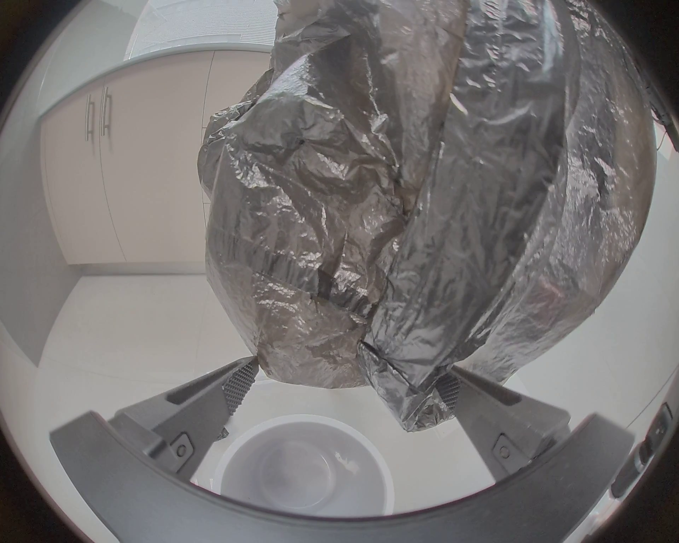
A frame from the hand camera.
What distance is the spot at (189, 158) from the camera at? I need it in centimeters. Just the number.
37

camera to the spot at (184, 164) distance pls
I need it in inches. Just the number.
15

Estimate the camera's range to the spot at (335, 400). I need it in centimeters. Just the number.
45

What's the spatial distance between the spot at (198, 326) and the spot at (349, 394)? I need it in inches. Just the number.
21

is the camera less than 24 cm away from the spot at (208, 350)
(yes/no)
No.

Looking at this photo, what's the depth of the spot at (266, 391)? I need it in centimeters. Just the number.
42

